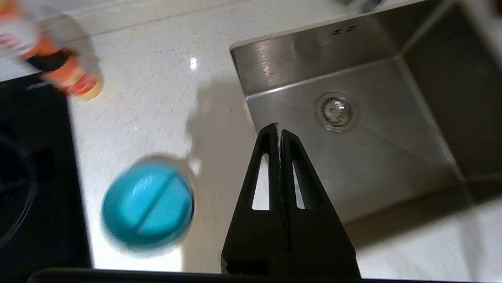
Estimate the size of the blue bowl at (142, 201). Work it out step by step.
Actual span ≈ 11.9 cm
Edges: (118, 177), (177, 236)
Apparent span = √((177 - 118)² + (236 - 177)²) = 83 px
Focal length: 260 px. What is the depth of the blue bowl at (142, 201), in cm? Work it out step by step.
Depth = focal length · actual span / apparent span = 260 · 11.9 / 83 = 37.3 cm
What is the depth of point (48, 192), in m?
0.40
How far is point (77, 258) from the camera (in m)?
0.37
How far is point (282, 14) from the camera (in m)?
0.52
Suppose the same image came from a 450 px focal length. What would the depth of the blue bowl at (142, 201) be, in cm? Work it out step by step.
Depth = focal length · actual span / apparent span = 450 · 11.9 / 83 = 64.5 cm
